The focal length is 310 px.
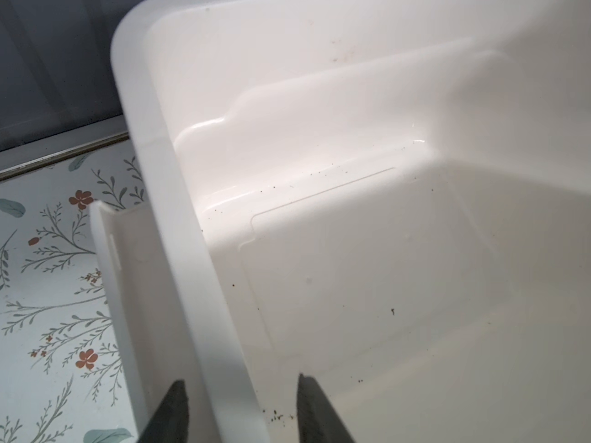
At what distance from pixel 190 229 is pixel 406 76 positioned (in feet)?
0.732

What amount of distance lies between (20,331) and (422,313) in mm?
338

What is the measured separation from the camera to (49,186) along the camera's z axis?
0.240 metres

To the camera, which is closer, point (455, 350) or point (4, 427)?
point (4, 427)

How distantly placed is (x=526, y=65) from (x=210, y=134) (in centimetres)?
26.5

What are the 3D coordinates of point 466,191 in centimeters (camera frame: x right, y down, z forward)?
(17.4, -3.0, 36.2)

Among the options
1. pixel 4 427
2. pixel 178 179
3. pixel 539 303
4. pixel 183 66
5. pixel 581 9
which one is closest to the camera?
pixel 178 179

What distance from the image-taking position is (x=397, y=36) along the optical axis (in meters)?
0.210

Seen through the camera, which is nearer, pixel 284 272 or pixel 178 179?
pixel 178 179

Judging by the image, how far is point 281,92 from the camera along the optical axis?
0.197 m

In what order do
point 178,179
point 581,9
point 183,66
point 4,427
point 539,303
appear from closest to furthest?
point 178,179 < point 183,66 < point 4,427 < point 581,9 < point 539,303

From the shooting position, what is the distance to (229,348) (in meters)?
0.088

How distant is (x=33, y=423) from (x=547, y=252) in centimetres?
43.4

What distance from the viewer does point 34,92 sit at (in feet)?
0.760

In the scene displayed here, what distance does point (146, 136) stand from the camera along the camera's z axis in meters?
0.101

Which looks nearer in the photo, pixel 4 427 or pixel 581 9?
pixel 4 427

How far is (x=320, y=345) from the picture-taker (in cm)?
26.7

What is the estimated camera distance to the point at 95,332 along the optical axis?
217 millimetres

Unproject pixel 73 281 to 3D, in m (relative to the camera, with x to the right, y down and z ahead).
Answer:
(-0.182, 0.046, 0.223)

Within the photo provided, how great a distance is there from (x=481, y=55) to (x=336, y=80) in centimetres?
14.6

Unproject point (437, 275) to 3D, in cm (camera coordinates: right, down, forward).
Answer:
(13.1, 4.8, 32.5)

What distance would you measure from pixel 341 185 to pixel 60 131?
0.965 ft

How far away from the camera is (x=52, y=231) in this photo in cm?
22.9
